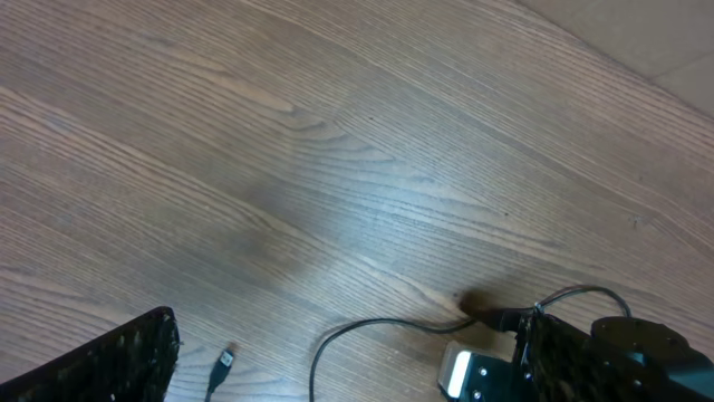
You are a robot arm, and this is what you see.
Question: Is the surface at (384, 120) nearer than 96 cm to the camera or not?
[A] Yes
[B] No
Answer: A

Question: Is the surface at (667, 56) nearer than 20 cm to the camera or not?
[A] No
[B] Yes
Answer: A

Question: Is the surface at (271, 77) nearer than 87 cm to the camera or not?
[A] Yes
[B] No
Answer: A

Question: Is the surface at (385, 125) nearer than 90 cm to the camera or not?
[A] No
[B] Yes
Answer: B

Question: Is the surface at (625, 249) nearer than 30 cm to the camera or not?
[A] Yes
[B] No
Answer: B

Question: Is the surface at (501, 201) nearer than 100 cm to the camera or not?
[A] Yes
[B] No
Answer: A

